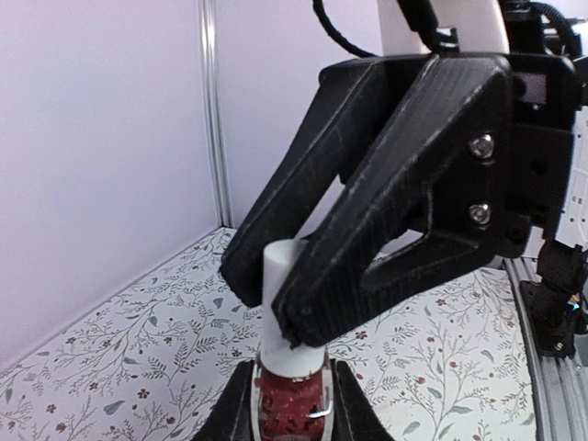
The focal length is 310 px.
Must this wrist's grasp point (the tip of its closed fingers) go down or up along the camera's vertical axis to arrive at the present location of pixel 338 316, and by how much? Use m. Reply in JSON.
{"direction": "up", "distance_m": 0.031}

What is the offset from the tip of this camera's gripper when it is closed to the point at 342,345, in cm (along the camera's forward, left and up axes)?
(32.0, -7.2, -13.1)

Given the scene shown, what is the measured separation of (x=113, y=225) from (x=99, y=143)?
0.535 feet

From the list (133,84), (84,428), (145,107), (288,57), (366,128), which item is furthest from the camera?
(288,57)

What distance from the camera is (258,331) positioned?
1.481 feet

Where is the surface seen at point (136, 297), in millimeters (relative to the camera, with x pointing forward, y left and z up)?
(535, 294, -154)

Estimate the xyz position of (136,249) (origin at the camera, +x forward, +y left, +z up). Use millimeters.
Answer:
(615, 331, -71)

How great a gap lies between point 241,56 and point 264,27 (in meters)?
0.096

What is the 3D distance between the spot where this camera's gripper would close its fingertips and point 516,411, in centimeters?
36.5

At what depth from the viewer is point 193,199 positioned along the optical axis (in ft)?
2.524

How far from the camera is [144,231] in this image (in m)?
0.633

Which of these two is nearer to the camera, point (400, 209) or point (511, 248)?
point (400, 209)

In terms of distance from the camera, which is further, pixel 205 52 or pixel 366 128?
pixel 205 52

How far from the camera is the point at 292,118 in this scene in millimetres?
701

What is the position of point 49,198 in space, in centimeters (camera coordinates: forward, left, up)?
(42.3, 41.1, 3.0)

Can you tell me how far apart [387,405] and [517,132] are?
0.341 meters

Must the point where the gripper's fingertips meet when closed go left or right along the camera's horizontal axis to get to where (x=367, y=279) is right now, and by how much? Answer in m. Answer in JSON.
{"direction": "right", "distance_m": 0.017}

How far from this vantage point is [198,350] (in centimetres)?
41.2

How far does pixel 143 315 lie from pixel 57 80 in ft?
1.435

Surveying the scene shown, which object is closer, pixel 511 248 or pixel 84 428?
pixel 511 248

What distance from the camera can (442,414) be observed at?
0.927ft

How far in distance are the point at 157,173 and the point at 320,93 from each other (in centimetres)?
63.3

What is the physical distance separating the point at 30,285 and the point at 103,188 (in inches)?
9.01

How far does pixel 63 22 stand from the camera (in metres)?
0.374

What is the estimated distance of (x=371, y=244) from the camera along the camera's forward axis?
2.36 inches

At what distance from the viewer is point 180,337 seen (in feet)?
1.429

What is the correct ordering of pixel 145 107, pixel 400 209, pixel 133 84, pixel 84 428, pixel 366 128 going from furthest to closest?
pixel 145 107 > pixel 133 84 > pixel 84 428 > pixel 366 128 > pixel 400 209
